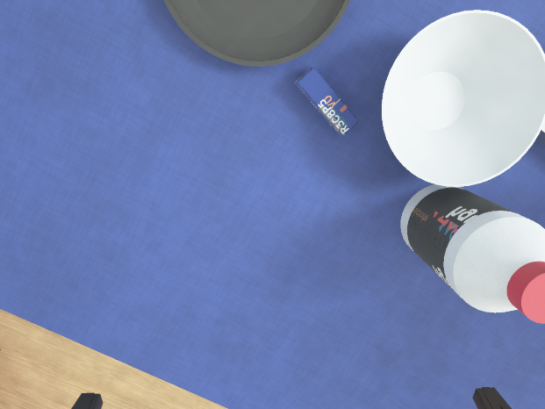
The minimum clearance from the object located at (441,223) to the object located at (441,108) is 0.3 inches.
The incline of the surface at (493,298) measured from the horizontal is 55 degrees.
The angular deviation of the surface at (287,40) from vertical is 66 degrees.
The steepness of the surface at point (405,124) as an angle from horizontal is 47 degrees.
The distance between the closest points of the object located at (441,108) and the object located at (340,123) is 0.8 inches.
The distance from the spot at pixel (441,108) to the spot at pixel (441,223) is 3.7 inches.
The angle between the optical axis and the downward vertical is 15 degrees.
